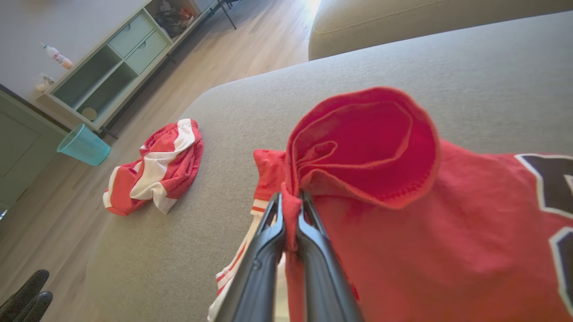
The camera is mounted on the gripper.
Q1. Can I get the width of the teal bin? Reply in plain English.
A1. Just about 29 centimetres.

